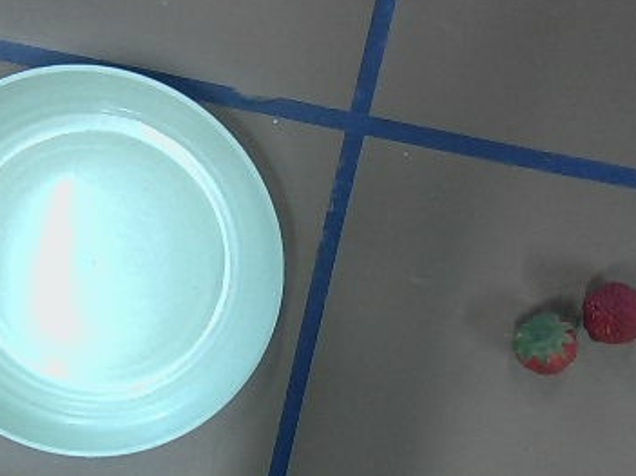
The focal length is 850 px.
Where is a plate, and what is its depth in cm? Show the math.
Position in the image: (84, 247)
Endpoints: (84, 66), (84, 455)
Span in the image = 455 − 66 = 389 px
Real span ≈ 19.7 cm
Depth = focal length × real span / span in the image = 850 × 19.7 / 389 = 43.0 cm
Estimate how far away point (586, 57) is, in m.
0.422
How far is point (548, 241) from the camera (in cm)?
44.5
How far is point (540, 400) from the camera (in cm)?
46.7
